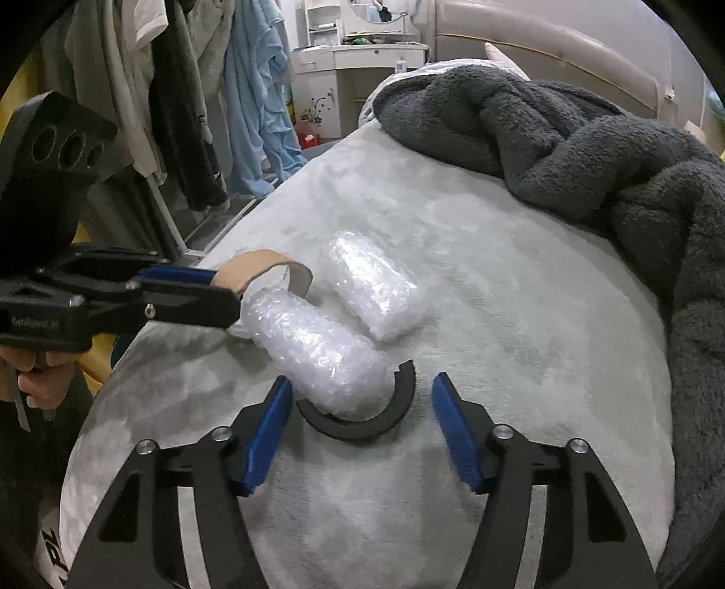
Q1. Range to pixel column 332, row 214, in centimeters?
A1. Close to 22.4 centimeters.

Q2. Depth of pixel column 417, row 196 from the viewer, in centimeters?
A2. It's roughly 23.7 centimeters from the lens.

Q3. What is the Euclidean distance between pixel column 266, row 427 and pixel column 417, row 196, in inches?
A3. Around 8.8 inches.

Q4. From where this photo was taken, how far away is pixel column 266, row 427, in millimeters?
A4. Around 82 millimeters.

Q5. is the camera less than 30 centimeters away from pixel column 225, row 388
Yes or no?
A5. yes

